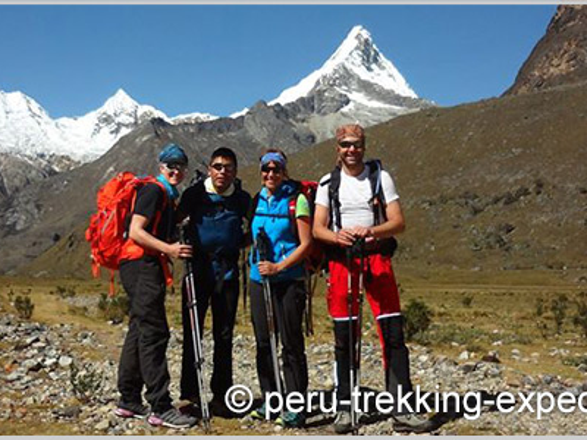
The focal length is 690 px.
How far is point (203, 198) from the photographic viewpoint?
7841mm

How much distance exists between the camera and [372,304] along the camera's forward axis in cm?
780

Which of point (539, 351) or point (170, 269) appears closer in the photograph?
point (170, 269)

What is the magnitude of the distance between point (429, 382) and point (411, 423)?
3.27 meters

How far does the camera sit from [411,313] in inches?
707

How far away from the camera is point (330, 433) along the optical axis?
7.66 meters

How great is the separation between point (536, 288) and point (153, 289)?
51.4m

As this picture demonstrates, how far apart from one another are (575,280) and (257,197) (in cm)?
6176

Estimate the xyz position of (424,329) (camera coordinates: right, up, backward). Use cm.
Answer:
(320, -270, -1736)

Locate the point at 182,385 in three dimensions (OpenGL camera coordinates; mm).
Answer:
(-1388, -2058, -8459)

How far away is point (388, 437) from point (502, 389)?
3513 mm

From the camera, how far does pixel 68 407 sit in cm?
854

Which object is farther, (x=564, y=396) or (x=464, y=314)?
(x=464, y=314)

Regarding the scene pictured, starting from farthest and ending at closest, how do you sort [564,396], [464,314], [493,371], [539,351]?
[464,314] > [539,351] > [493,371] > [564,396]

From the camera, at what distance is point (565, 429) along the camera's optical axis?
823cm

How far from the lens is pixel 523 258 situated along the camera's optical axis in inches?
3231

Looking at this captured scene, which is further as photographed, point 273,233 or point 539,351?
point 539,351

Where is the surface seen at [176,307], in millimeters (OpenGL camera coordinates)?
(-4639, -3457, -26844)

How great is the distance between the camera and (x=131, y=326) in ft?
26.4

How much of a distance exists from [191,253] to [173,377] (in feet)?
14.3

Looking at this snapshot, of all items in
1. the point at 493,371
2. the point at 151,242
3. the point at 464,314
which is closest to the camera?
the point at 151,242

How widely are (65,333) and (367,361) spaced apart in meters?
7.31

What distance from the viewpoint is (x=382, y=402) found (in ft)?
27.2
